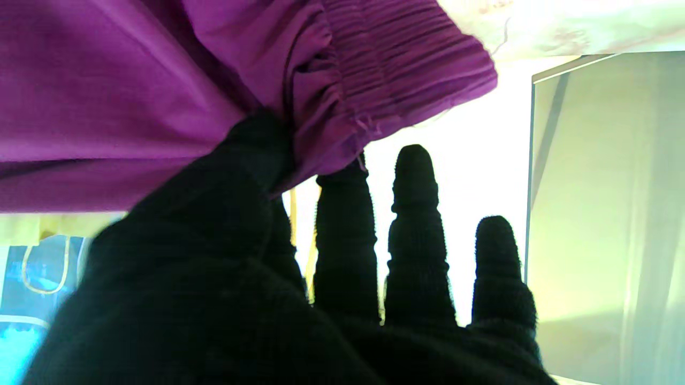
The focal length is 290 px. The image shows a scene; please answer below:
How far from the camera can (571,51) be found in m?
0.321

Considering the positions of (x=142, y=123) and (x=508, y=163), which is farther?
(x=508, y=163)

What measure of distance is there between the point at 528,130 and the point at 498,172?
62mm

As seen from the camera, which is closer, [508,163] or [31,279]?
[508,163]

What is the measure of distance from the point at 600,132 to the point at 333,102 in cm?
37.5

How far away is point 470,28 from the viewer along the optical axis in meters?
0.303

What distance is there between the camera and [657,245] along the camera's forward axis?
0.315 metres

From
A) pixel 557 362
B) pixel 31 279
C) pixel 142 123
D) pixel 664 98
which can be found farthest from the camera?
pixel 31 279

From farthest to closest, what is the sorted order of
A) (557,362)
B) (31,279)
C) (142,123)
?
(31,279), (557,362), (142,123)

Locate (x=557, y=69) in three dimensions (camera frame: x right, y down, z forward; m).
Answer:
(0.250, -0.139, 0.340)

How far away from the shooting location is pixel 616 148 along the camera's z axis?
12.82 inches

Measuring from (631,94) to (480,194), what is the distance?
0.189 m

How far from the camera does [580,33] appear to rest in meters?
0.285

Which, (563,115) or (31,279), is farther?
(31,279)

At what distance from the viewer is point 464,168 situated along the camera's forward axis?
0.399m

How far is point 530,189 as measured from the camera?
367 millimetres

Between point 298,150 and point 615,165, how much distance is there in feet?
1.282

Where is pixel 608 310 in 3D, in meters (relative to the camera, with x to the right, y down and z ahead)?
(0.308, 0.143, 0.338)

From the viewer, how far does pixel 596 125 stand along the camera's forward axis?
0.331 meters

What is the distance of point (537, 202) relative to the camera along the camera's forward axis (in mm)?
365

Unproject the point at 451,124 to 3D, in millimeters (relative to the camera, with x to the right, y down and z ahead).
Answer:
(147, -89, 403)

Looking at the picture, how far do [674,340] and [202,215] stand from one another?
0.492 metres

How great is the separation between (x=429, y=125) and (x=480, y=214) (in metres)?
0.141
